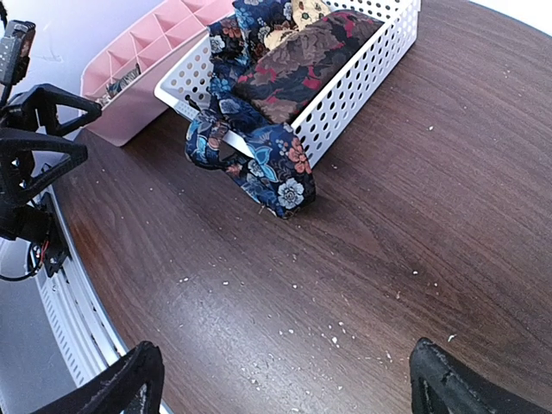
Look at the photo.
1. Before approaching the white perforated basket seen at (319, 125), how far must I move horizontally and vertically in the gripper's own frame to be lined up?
3.3 cm right and 5.0 cm up.
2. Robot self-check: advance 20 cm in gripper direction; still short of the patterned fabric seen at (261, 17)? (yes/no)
Yes.
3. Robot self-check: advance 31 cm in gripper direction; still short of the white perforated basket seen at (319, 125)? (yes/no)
No.
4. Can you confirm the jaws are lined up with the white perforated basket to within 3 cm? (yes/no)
No.
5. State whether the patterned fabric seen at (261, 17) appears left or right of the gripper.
Left.
